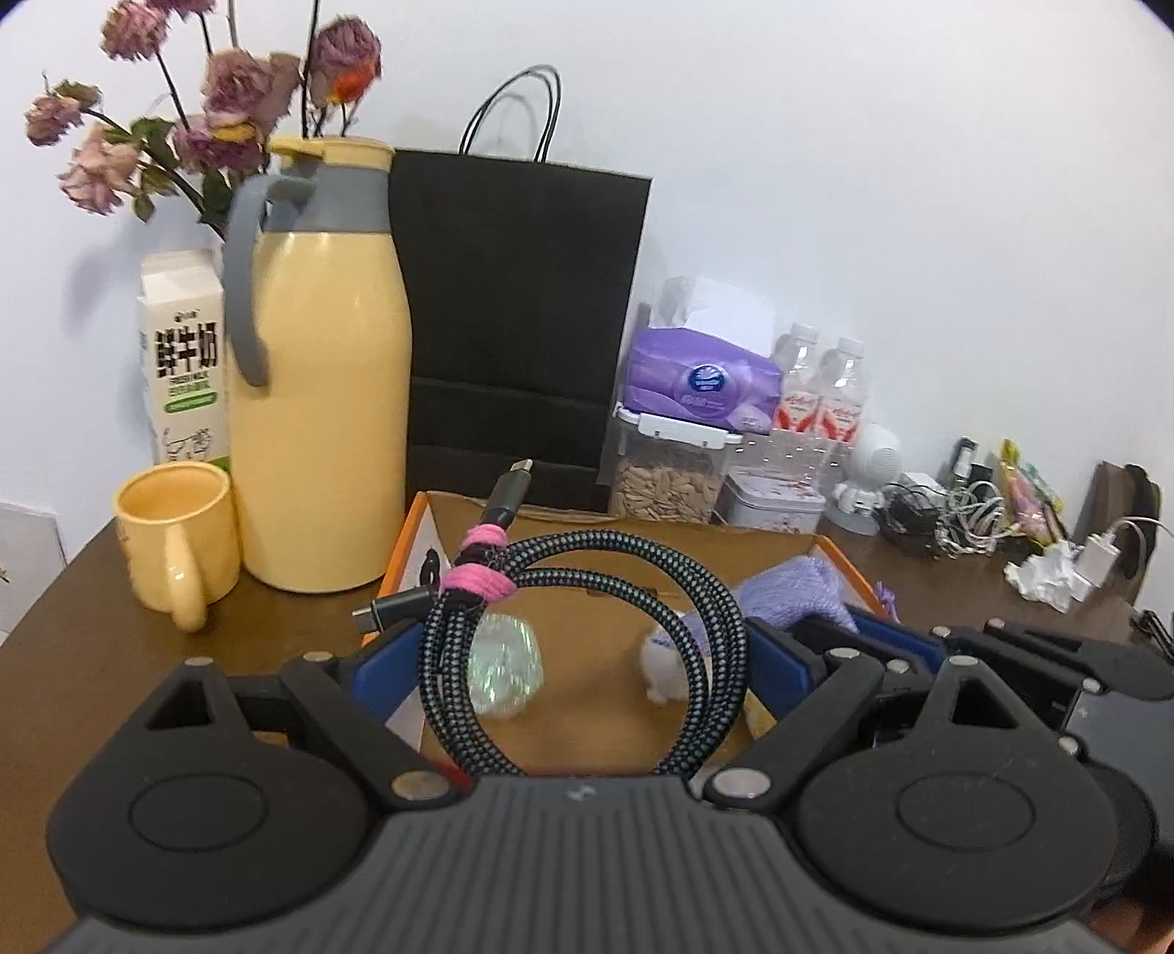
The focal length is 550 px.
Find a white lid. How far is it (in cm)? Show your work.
Position in the image: (650, 425)
Opposite edges: (615, 415), (734, 444)
Span in pixels = √((734 - 615)² + (444 - 415)²) = 122 px
Physical span ≈ 10.8 cm
Depth = focal length · physical span / span in pixels = 550 · 10.8 / 122 = 48.7 cm
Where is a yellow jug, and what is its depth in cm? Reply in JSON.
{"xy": [315, 303], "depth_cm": 28.6}
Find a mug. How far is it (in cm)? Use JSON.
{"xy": [185, 544], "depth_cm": 27.3}
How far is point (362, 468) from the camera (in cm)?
34.8
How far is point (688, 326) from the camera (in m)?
0.49
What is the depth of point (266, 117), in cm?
27.3
